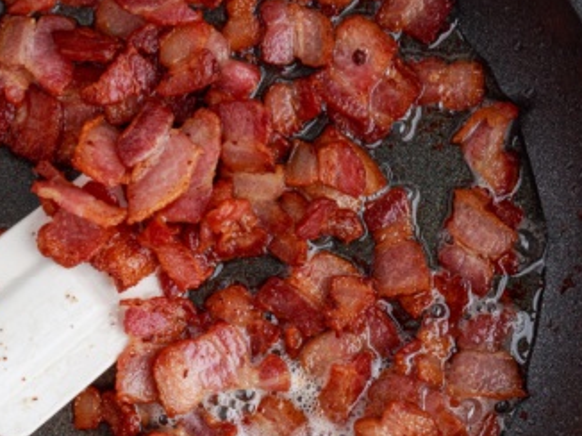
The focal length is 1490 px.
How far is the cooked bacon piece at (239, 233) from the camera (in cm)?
50.9
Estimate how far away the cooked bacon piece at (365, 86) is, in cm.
51.9
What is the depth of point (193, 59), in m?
0.508
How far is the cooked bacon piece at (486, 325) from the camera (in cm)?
52.8
